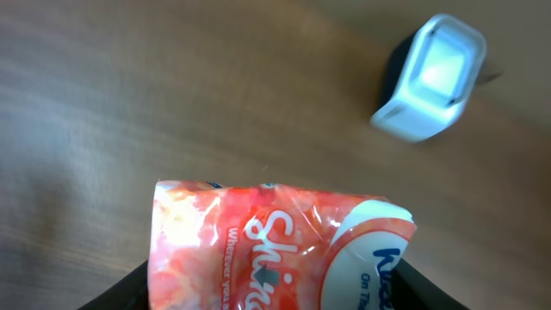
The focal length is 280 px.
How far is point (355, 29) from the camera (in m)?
0.408
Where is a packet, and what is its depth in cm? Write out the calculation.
Pixel: (269, 245)
Edge pixels: (151, 245), (406, 245)
Span in pixels = 406 - 151 = 255 px
Physical span ≈ 6.5 cm
Distance = focal length · physical span / span in pixels = 280 · 6.5 / 255 = 7.1 cm
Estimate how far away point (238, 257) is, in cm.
6.9
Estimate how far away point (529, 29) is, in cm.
34.5
